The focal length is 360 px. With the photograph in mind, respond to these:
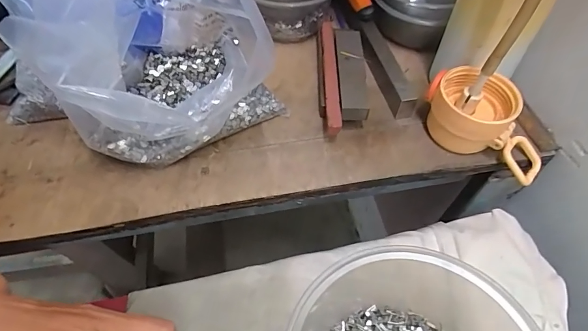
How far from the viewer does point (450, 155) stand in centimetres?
31.9

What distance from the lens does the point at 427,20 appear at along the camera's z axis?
0.358 meters

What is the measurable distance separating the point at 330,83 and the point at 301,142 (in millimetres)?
61

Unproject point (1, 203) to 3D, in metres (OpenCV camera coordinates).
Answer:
(-0.230, 0.030, 0.287)

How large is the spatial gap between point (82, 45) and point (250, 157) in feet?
0.513

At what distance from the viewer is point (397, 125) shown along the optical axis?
0.342m

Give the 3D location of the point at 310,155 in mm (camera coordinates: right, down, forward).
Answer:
(15, -9, 319)

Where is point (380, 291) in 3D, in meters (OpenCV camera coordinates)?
(0.063, 0.092, 0.267)

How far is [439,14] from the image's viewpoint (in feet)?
1.138

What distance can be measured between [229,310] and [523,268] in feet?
0.764

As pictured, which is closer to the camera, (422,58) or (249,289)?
(249,289)

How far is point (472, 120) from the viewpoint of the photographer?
28.1 centimetres

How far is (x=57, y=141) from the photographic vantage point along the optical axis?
32.6 cm

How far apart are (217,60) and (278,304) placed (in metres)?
0.224

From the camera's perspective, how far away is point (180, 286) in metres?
0.288

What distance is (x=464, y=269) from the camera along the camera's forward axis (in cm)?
21.7

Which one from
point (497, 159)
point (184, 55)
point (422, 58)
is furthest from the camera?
point (422, 58)

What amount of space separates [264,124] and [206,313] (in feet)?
0.553

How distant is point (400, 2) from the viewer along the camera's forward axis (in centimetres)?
36.1

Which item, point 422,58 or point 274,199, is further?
point 422,58

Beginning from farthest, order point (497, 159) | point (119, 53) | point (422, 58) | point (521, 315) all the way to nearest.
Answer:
point (422, 58) → point (497, 159) → point (119, 53) → point (521, 315)

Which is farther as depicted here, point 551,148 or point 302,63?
point 302,63

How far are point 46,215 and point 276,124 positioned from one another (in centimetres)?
20.0
